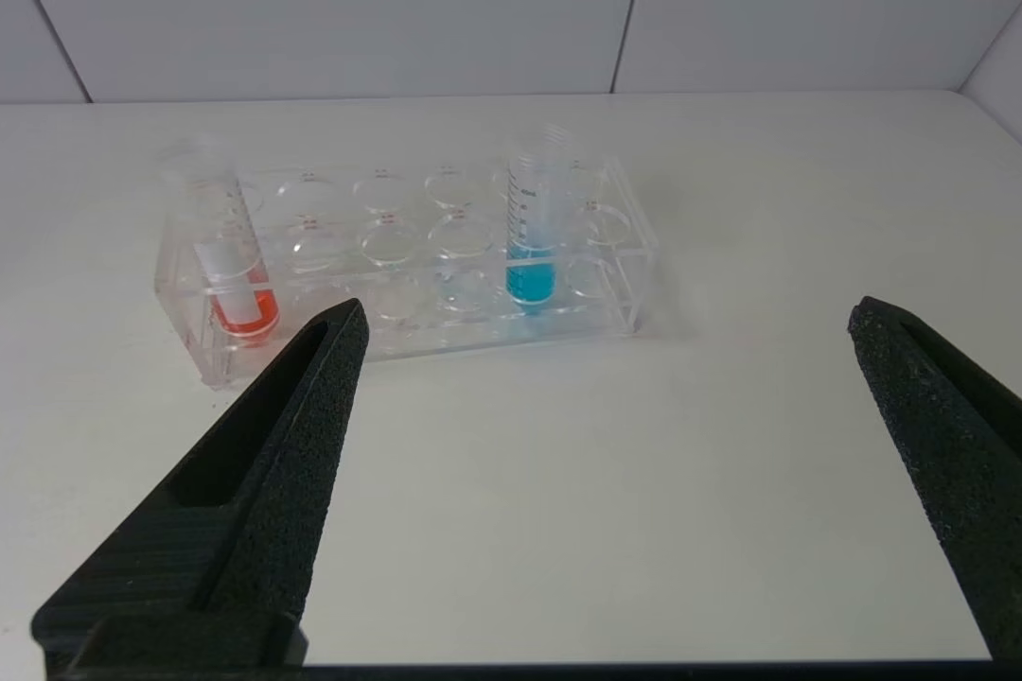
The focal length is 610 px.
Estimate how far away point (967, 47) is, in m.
0.610
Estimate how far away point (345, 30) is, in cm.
44.1
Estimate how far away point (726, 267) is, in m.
0.442
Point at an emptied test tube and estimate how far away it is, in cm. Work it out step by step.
Pixel: (224, 244)
Endpoints: (192, 248), (253, 229)
Size in the image = sqrt((253 - 192)^2 + (248 - 229)^2) = 64 px
Real size: about 2.7 cm
Depth = focal length * real size / size in the image = 610 * 2.7 / 64 = 25.7 cm
